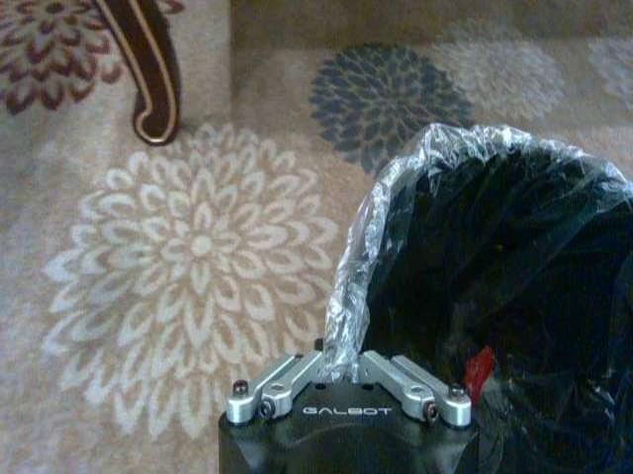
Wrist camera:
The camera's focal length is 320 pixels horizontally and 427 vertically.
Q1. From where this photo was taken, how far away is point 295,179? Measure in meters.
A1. 0.594

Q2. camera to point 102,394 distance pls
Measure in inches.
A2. 16.2

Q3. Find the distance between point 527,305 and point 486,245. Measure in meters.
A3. 0.051

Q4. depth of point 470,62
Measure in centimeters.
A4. 80.6

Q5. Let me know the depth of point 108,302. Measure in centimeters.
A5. 46.4

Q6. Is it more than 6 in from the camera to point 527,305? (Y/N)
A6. Y

